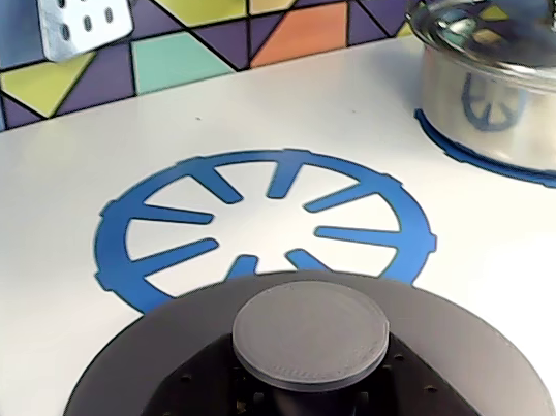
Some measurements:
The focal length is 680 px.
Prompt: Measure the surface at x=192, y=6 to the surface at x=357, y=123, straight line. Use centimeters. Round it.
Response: 9 centimeters

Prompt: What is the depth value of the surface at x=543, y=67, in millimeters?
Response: 195 millimeters

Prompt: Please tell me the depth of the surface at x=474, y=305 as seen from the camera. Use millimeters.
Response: 154 millimeters

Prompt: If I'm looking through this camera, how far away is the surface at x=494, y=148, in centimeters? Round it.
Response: 21 centimeters

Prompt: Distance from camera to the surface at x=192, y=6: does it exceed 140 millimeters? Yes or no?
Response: yes

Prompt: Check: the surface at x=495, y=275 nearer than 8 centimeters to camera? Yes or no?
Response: no

